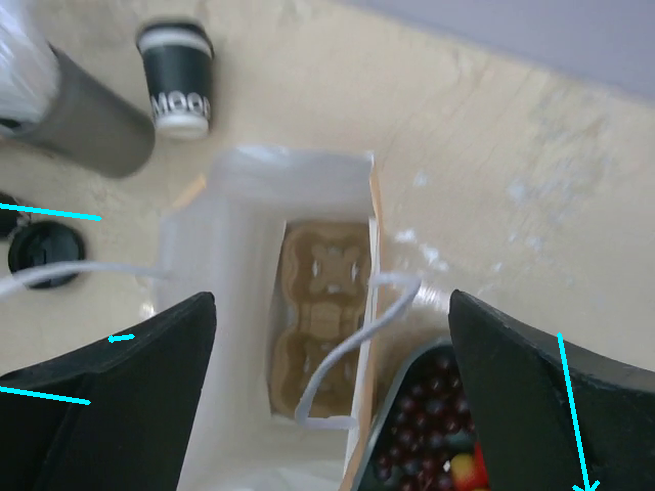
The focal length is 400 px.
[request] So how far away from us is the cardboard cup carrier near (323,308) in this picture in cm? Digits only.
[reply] 47.2
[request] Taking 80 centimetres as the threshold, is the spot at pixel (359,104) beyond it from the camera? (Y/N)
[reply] N
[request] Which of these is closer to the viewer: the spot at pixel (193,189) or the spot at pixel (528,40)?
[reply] spot at pixel (193,189)
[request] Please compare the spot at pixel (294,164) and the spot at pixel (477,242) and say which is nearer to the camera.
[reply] spot at pixel (294,164)
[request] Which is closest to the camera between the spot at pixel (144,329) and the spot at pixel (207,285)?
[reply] spot at pixel (144,329)
